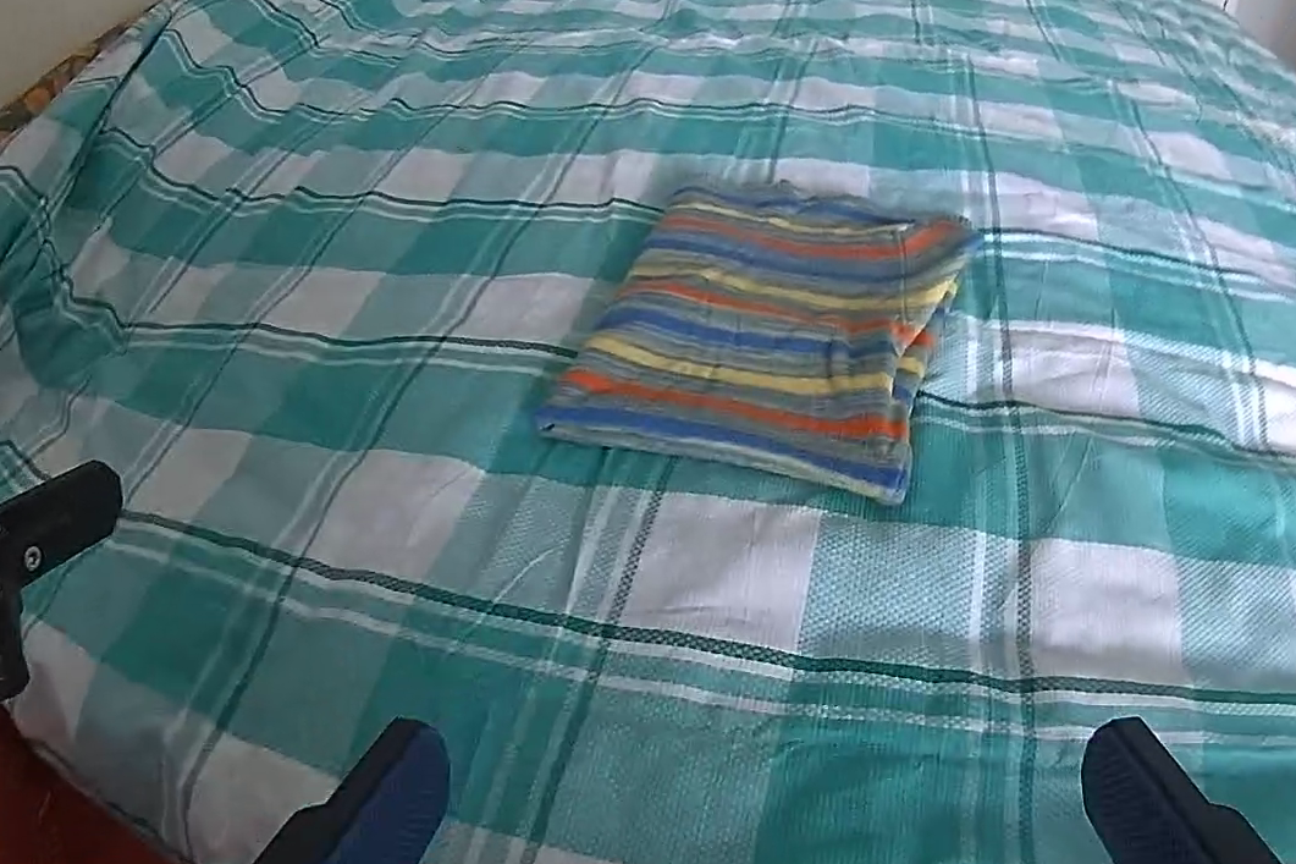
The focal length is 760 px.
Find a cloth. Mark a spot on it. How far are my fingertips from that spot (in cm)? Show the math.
Where the fingertips would meet: pixel (765, 716), depth ~ 12.9 cm
Cloth: pixel (773, 326), depth ~ 42.3 cm
Ahead = object depth - fingertip depth = 42.3 - 12.9 = 29.4 cm
Right of the fingertips ~ 0.7 cm
Down from the fingertips ~ -14.1 cm
Straight-line distance = sqrt(ahead**2 + right**2 + down**2) = sqrt(29.4**2 + 0.7**2 + (-14.1)**2) = 32.6 cm
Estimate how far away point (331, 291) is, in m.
0.477
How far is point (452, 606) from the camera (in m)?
0.316
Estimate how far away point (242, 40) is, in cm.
64.9
